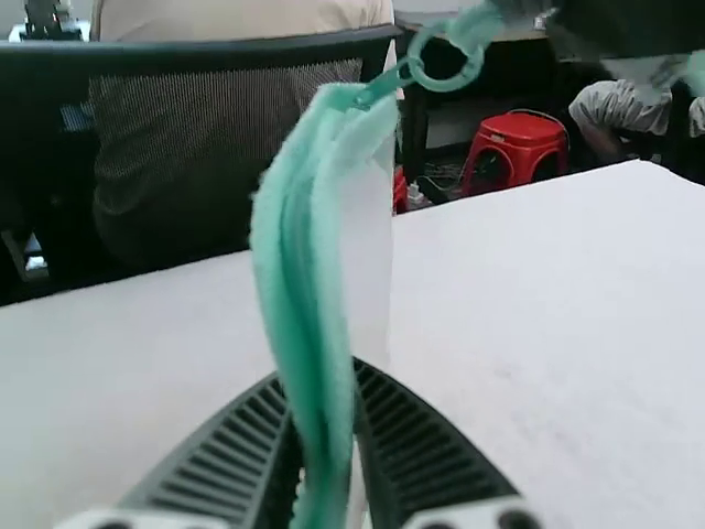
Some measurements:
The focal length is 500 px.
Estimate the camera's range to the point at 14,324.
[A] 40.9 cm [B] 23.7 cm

[A] 40.9 cm

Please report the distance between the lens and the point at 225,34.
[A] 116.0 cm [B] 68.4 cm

[B] 68.4 cm

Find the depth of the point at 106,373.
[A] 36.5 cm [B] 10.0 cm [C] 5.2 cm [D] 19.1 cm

[A] 36.5 cm

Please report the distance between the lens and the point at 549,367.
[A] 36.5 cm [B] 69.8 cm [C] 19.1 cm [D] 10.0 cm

[A] 36.5 cm

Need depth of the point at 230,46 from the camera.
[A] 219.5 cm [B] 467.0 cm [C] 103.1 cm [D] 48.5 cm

[D] 48.5 cm

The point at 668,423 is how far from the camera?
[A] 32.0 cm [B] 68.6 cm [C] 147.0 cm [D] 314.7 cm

[A] 32.0 cm

